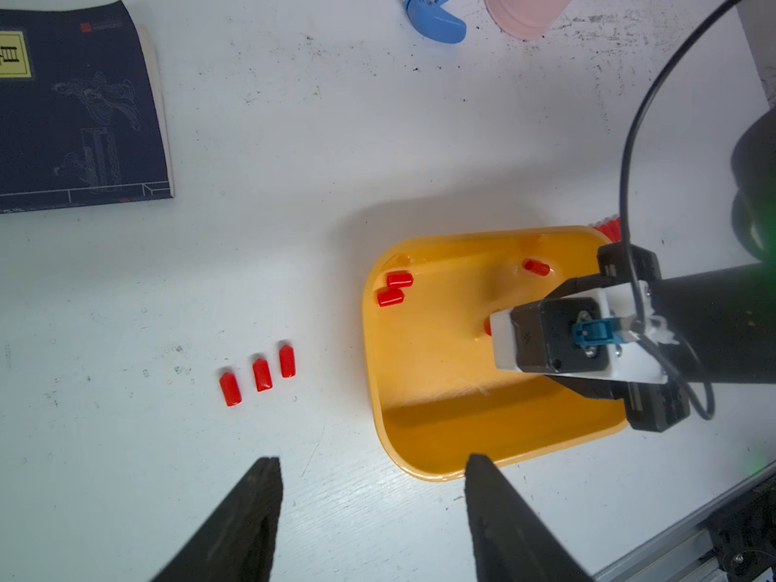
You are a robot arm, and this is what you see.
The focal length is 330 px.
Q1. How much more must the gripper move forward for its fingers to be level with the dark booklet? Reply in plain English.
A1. 0.201 metres in the pointing direction.

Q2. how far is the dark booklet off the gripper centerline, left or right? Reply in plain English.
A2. Something like 0.245 metres to the left.

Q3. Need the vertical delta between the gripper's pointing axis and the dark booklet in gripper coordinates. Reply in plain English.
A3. A correction of 0.083 metres up.

